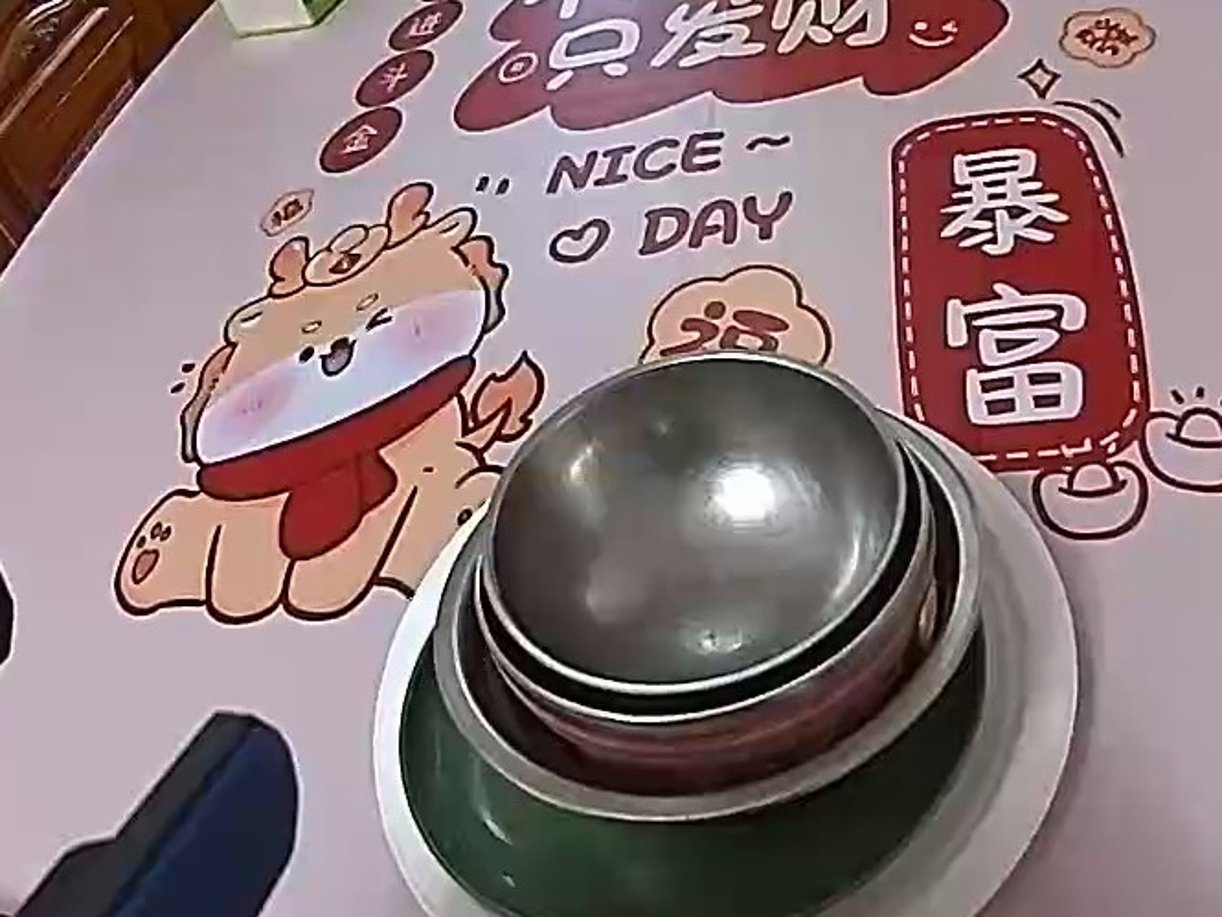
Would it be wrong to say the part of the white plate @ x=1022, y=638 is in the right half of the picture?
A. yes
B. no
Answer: B.
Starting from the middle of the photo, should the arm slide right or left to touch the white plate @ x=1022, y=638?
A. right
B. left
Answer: A.
